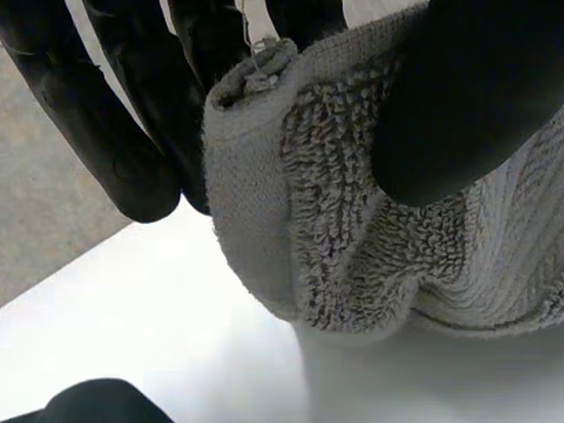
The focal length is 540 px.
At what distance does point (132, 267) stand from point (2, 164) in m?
0.175

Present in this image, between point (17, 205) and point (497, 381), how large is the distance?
1.628 feet

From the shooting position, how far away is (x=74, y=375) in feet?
1.320

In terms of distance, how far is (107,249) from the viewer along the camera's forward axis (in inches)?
22.34

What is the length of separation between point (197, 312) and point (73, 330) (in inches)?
5.46

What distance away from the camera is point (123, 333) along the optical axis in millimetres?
418

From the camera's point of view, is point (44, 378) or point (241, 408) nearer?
point (241, 408)

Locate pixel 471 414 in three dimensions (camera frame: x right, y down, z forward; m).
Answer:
(0.080, 0.086, 0.227)

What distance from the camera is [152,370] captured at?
363 mm

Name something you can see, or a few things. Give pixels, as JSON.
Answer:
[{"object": "towel", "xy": [550, 230]}]

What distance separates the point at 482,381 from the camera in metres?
0.237

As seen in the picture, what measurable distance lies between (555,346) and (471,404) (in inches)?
1.76

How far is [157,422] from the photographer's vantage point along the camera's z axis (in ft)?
0.648

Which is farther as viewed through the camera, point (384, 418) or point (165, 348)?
point (165, 348)

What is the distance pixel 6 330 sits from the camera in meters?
0.523

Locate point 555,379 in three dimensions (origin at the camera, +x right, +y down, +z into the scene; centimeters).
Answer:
(11.3, 7.0, 22.2)

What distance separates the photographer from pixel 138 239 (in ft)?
1.798

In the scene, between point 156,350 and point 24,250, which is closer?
point 156,350
